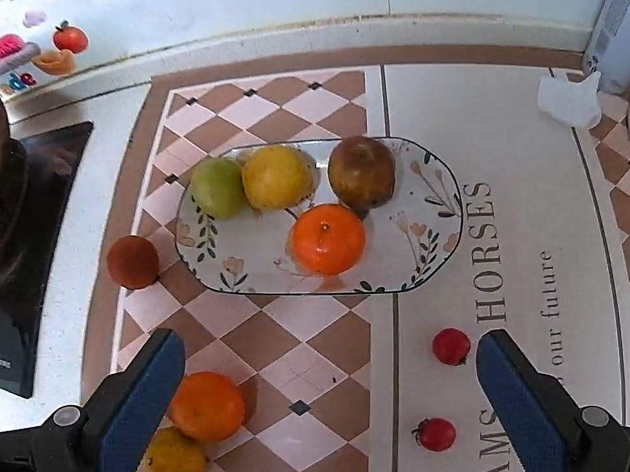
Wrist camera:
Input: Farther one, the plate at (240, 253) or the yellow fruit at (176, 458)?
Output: the plate
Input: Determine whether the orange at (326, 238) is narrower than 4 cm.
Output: no
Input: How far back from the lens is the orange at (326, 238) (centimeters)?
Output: 33.0 cm
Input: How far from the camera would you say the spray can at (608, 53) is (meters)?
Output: 0.369 m
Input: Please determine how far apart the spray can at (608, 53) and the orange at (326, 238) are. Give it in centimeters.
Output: 41.7 cm
